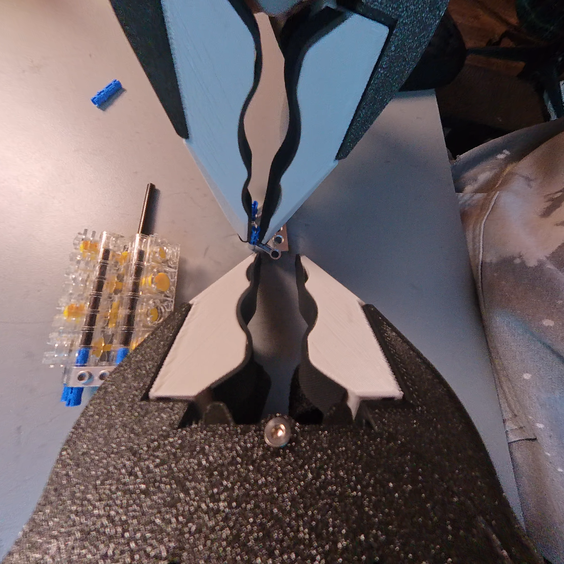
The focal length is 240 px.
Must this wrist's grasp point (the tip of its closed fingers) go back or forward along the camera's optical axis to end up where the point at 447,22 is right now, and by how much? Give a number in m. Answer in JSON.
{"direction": "forward", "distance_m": 0.071}

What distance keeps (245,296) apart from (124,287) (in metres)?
0.07

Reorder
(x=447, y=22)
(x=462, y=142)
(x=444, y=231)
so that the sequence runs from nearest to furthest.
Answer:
(x=444, y=231)
(x=447, y=22)
(x=462, y=142)

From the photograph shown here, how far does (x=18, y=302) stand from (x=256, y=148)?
170 mm

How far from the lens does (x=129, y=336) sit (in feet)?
0.37

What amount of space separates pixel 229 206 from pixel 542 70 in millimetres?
2177

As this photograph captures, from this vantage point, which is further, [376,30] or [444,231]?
[444,231]

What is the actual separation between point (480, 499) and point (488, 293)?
16.1cm

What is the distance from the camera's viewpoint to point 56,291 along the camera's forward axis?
0.13 m

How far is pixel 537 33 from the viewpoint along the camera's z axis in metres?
1.09

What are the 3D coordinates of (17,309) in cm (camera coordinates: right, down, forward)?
(-13.9, 1.5, 12.4)

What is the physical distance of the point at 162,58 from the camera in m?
0.07

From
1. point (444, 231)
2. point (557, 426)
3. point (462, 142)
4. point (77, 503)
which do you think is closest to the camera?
point (77, 503)

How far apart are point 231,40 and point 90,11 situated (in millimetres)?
209

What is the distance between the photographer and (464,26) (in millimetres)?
1506

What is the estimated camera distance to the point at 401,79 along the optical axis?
80mm

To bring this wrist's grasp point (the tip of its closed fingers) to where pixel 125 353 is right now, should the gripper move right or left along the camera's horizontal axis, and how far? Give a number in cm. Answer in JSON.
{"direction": "left", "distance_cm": 7.2}

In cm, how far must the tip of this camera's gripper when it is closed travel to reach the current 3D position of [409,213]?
11.5

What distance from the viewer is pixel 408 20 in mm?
69

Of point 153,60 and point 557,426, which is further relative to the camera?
point 557,426

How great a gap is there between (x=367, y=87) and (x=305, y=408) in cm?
15.3

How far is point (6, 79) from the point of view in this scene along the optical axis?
0.15 m

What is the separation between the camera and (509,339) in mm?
149

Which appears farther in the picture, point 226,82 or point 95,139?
point 95,139

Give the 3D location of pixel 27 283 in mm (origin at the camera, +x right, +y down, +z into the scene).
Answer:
(-137, 1, 127)

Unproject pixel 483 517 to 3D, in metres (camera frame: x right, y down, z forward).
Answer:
(0.037, 0.043, 0.043)

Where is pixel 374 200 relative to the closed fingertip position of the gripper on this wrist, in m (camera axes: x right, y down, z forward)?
(0.072, -0.049, 0.032)
